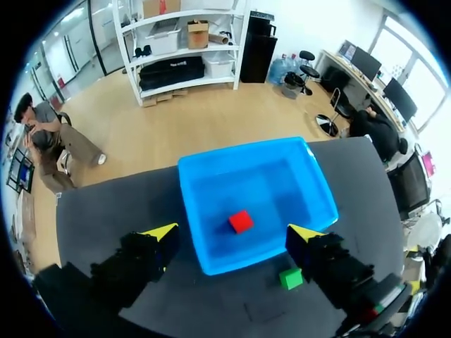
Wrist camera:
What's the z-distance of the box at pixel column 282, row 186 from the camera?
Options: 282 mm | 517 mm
282 mm
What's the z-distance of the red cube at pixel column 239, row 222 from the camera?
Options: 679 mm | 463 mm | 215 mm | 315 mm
215 mm
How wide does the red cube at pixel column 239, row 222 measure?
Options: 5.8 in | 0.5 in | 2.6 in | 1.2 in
1.2 in
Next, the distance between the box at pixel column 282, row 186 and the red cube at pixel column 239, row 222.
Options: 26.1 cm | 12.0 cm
12.0 cm
